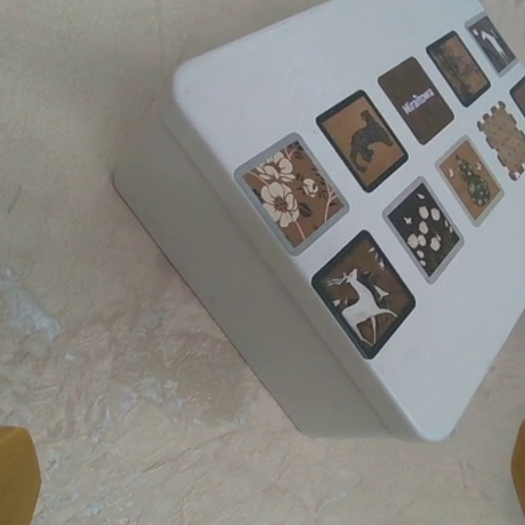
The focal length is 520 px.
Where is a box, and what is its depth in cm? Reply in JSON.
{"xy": [245, 84], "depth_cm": 20.4}
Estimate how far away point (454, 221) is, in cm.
24.7
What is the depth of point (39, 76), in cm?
25.2
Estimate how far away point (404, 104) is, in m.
0.252
